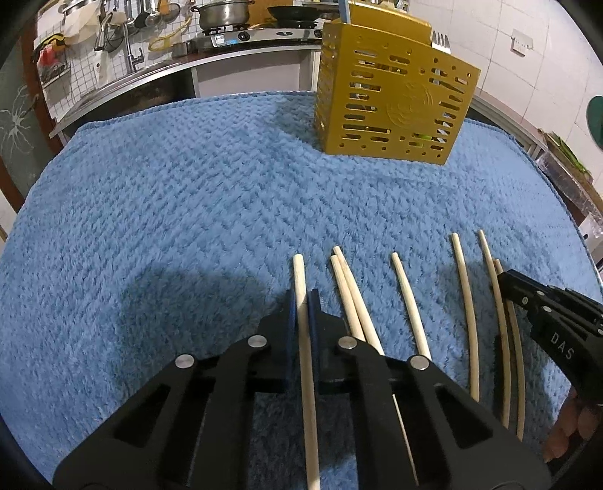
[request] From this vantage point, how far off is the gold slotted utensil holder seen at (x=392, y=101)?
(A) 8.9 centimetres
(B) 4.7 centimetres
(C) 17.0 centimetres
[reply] (C) 17.0 centimetres
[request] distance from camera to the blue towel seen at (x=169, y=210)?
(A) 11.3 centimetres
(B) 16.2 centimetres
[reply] (B) 16.2 centimetres
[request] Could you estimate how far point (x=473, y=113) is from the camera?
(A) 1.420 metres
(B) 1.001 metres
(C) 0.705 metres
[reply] (C) 0.705 metres
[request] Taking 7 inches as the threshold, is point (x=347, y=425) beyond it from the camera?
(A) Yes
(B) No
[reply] (B) No
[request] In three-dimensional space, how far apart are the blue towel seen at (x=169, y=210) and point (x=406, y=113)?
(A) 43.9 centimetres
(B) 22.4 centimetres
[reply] (B) 22.4 centimetres
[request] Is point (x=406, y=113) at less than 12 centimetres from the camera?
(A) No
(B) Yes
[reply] (A) No
